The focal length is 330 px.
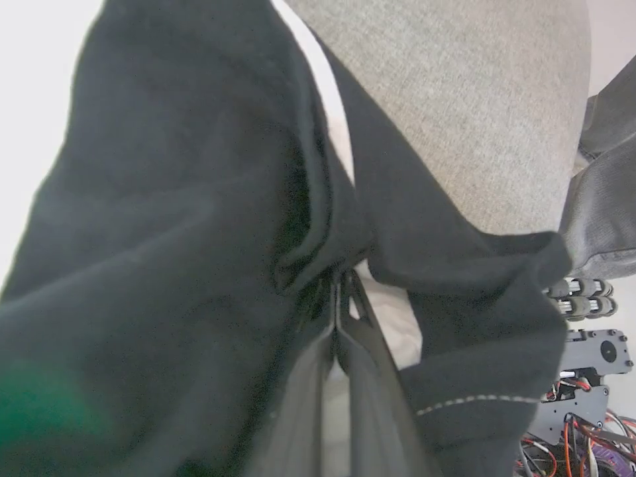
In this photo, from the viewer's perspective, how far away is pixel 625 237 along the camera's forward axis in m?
0.46

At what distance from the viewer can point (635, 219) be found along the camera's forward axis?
0.43 meters

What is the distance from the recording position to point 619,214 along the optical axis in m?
0.46

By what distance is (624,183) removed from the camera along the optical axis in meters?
0.44

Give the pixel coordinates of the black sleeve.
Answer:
(191, 199)
